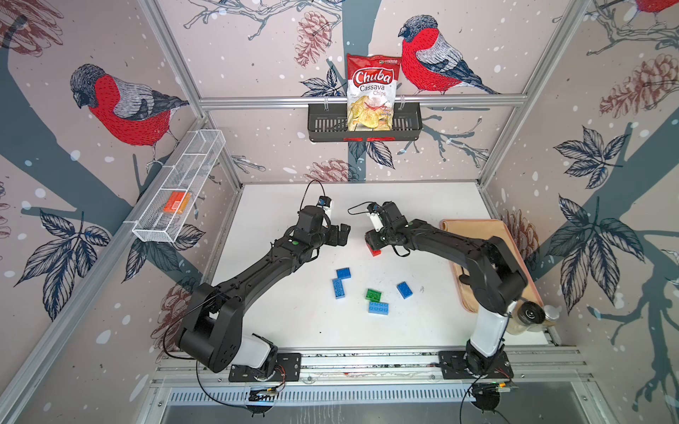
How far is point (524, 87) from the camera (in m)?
0.930
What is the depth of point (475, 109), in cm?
101.9
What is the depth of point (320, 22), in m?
0.792
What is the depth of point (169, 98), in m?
0.822
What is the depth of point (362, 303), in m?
0.870
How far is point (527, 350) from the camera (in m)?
0.788
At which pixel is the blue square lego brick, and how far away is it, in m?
(402, 288), 0.885 m
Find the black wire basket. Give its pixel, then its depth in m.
(324, 122), 0.963 m
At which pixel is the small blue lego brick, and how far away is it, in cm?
(344, 273), 91.5 cm
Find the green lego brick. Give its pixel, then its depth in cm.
(373, 295), 87.5 cm
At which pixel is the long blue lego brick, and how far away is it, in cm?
(339, 293), 88.0 cm
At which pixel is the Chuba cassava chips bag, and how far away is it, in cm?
(371, 79), 86.6 cm
